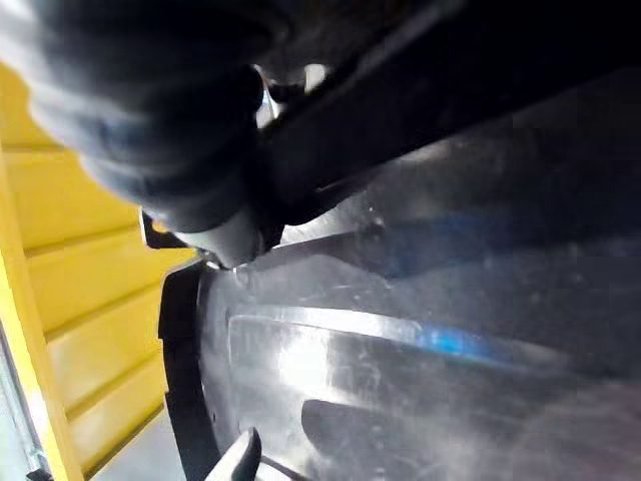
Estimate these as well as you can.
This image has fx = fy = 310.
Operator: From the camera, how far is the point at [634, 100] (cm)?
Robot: ~7.3 centimeters
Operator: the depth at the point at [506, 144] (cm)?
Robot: ~9.8 centimeters
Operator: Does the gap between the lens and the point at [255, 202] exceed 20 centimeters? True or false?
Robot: false
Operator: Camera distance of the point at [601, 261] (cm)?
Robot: ~9.2 centimeters
